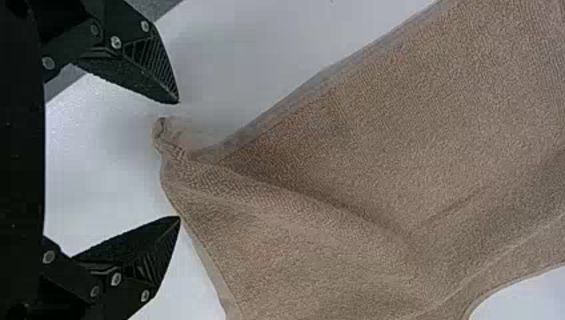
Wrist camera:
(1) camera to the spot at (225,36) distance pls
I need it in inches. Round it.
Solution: around 8 in
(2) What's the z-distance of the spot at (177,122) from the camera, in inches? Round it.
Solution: around 8 in
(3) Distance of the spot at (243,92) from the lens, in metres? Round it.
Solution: around 0.21 m
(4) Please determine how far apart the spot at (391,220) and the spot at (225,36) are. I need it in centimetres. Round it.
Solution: around 20 cm
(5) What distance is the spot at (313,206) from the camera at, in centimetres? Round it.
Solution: around 22 cm
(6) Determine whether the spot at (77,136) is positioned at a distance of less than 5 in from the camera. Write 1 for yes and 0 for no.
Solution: 0
